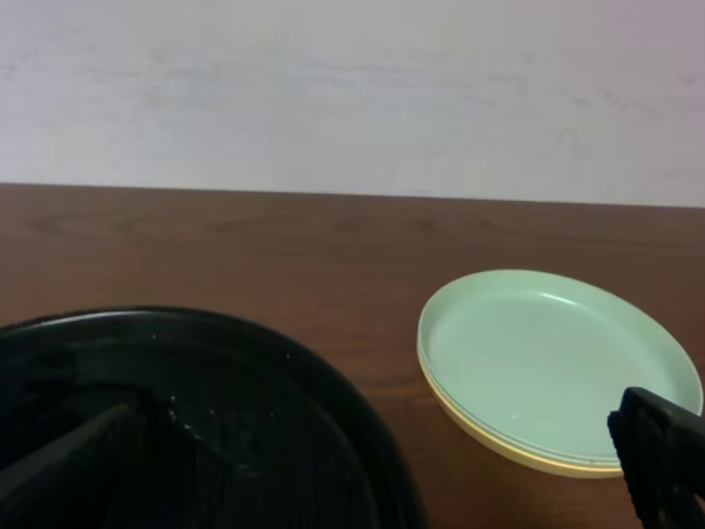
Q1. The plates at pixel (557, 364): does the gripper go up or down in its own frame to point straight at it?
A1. down

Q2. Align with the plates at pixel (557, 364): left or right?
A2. right

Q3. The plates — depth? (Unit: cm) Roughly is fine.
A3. 35 cm

